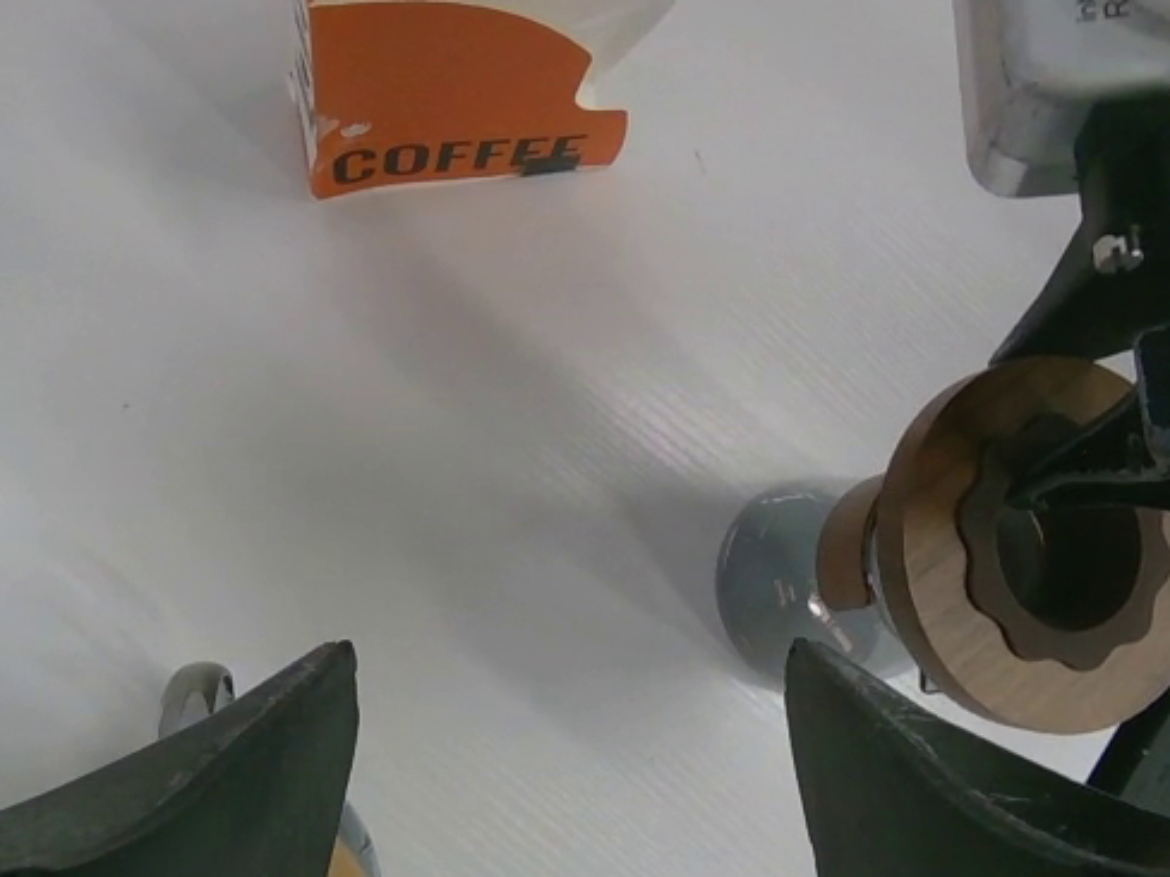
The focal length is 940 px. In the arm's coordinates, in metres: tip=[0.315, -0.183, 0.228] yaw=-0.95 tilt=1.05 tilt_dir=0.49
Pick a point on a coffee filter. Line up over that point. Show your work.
Coffee filter: pixel (610, 3)
Where the gripper would land: (456, 679)
Gap right in the picture: about 0.036 m
Gap up in the picture: about 0.209 m
Picture right, in the arm's axes = (cos(yaw), sin(yaw)) = (cos(-0.95), sin(-0.95)) = (0.582, -0.813)
Picture up, in the arm's axes = (-sin(yaw), cos(yaw)) = (0.813, 0.582)
Move = gap right * picture right + gap up * picture up = 0.036 * (0.582, -0.813) + 0.209 * (0.813, 0.582) = (0.191, 0.092) m
Goal = tip + move = (0.315, -0.183) + (0.191, 0.092) = (0.506, -0.091) m
Distance to move = sqrt(0.191^2 + 0.092^2) = 0.212 m
Lined up before moving (within 0.02 m)? 0.212 >= 0.02, so no
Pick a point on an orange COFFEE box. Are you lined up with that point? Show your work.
Orange COFFEE box: pixel (444, 87)
Where the gripper would land: (456, 679)
Gap right in the picture: about -0.013 m
Gap up in the picture: about 0.191 m
Picture right, in the arm's axes = (cos(yaw), sin(yaw)) = (cos(-0.95), sin(-0.95)) = (0.582, -0.813)
Picture up, in the arm's axes = (-sin(yaw), cos(yaw)) = (0.813, 0.582)
Move = gap right * picture right + gap up * picture up = -0.013 * (0.582, -0.813) + 0.191 * (0.813, 0.582) = (0.148, 0.122) m
Goal = tip + move = (0.315, -0.183) + (0.148, 0.122) = (0.463, -0.061) m
Distance to move = sqrt(0.148^2 + 0.122^2) = 0.192 m
Lined up (within 0.02 m)? 0.192 >= 0.02, so no
